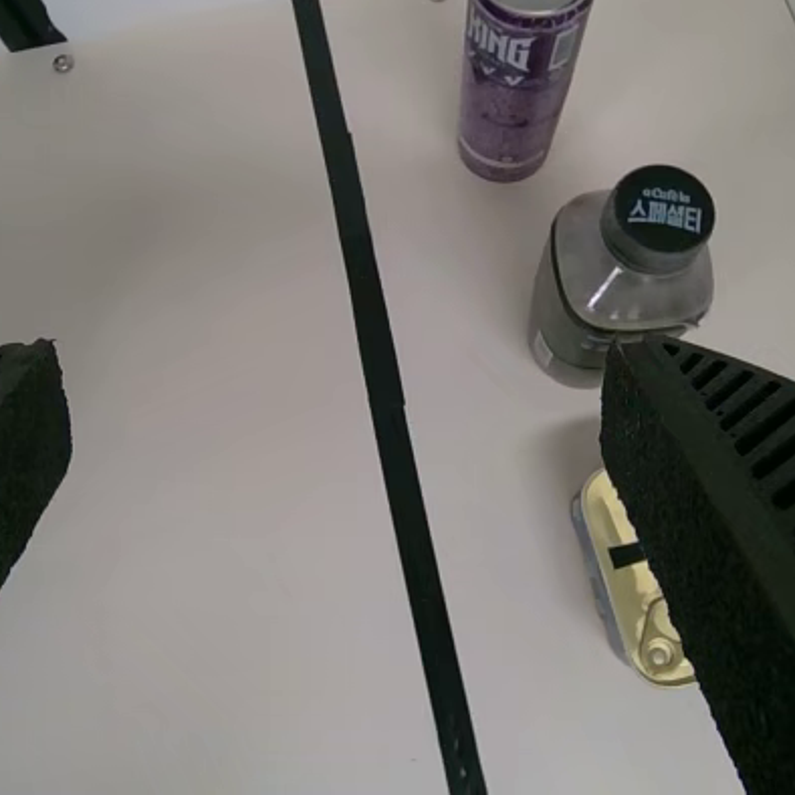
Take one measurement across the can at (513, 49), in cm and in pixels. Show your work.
Physical size ≈ 5.3 cm
Opposite edges: (465, 44), (575, 57)
Size in pixels = √((575 − 465)² + (57 − 44)²) = 111 px
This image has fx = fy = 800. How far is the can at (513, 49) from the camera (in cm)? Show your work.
Distance = focal length × physical size / size in pixels = 800 × 5.3 / 111 = 38.2 cm
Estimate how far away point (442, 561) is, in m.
0.416
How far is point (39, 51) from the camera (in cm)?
53.4
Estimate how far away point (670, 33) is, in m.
0.519
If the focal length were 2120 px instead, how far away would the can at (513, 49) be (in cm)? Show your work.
Distance = focal length × physical size / size in pixels = 2120 × 5.3 / 111 = 101.2 cm
